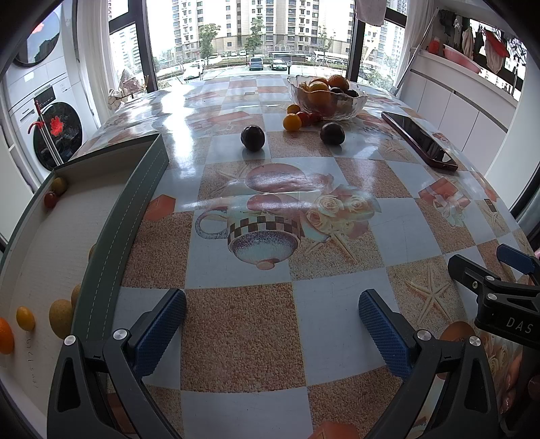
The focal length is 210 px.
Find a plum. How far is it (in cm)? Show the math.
Pixel: (252, 137)
Edge pixels: (242, 143), (264, 133)
Size in the image = sqrt((264 - 242)**2 + (143 - 133)**2) = 24 px
Real size ~ 2.4 cm
Depth = focal length * real size / size in the image = 210 * 2.4 / 24 = 21.0 cm
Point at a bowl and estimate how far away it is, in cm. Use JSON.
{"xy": [327, 98], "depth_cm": 22.8}
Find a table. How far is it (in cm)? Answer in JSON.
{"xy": [250, 331], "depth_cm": 10.3}
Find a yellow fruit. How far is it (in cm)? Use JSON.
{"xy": [292, 122], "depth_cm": 22.8}
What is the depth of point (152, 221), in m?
0.15
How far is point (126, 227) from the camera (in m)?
0.12
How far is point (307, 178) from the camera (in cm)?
17.9
